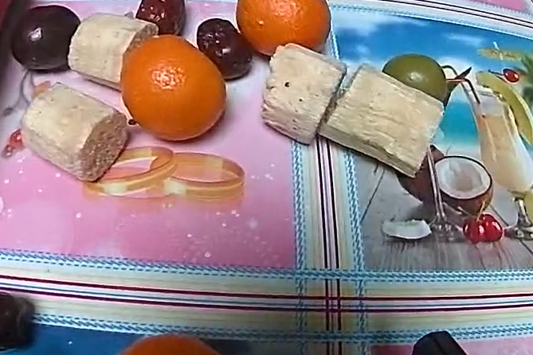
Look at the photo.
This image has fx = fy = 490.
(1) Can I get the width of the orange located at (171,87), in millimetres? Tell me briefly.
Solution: The width of the orange located at (171,87) is 37 millimetres.
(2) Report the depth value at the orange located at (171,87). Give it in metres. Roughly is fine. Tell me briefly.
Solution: The distance from the camera to the orange located at (171,87) is 0.15 metres.
